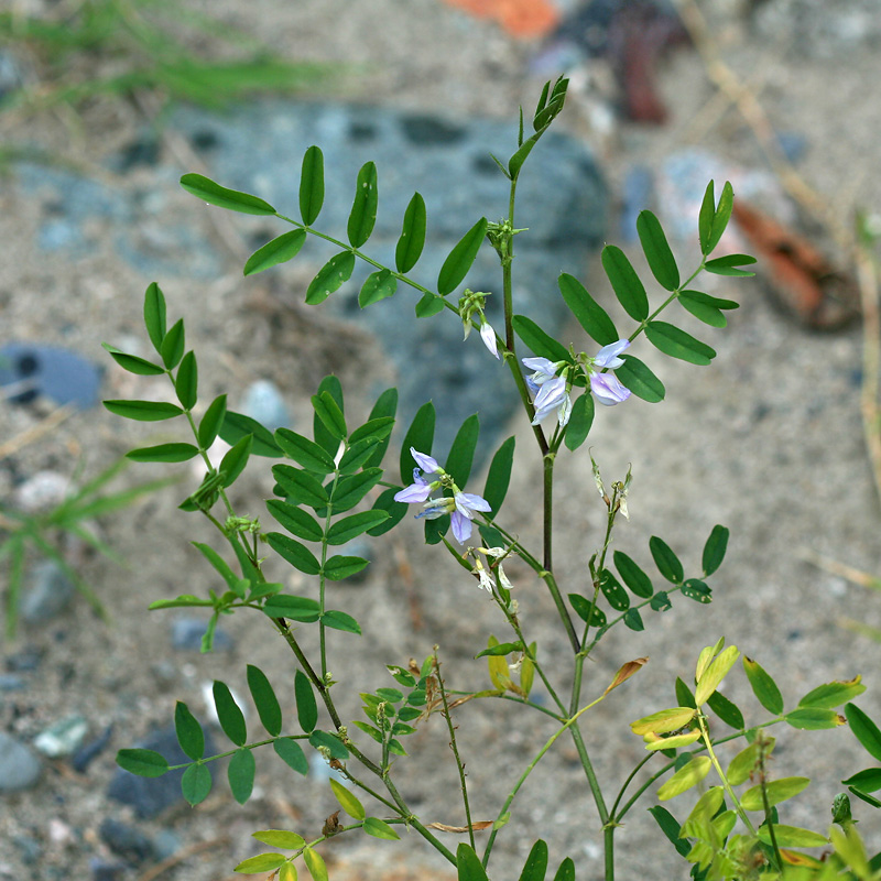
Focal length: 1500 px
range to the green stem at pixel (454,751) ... 0.494 metres
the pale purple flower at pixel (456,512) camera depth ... 0.481 metres
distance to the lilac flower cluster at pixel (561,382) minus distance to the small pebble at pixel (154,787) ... -0.221 metres
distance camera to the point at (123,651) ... 0.748 metres
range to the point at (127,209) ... 1.001 metres
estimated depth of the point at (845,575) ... 0.861 metres
